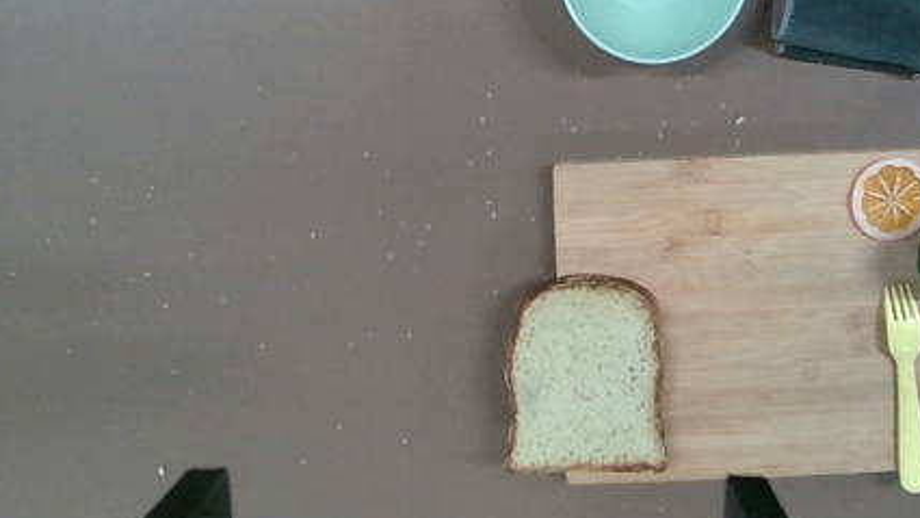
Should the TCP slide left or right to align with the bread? Right
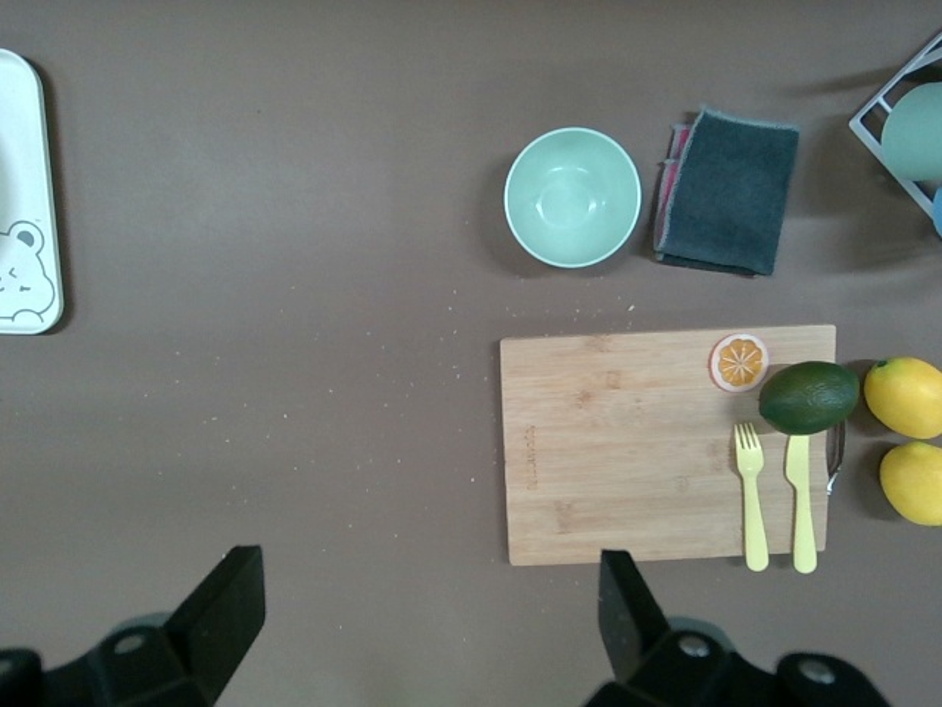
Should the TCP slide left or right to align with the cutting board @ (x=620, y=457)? Right
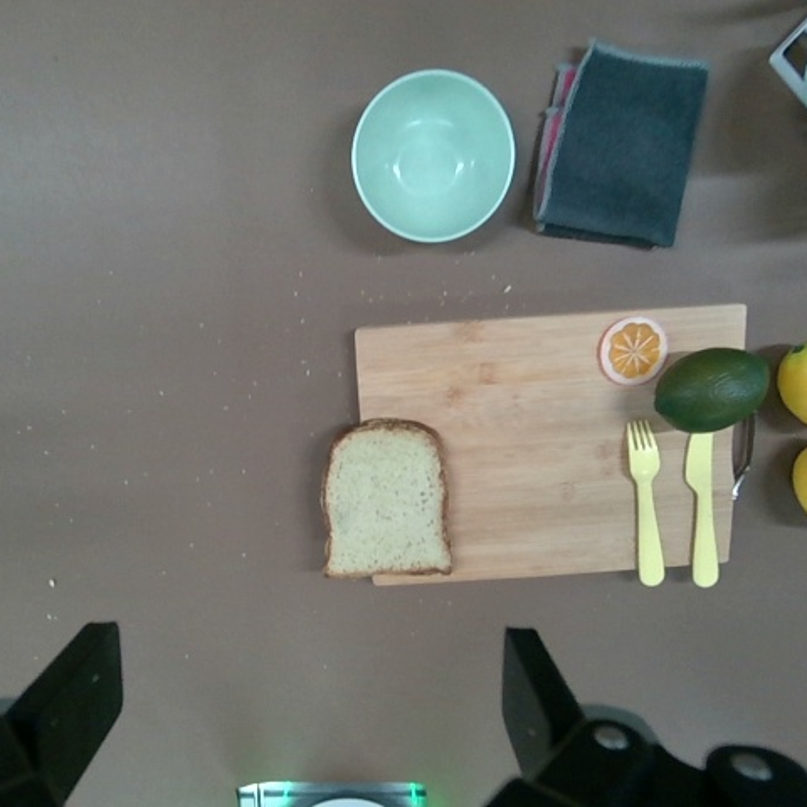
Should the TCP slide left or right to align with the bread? Right
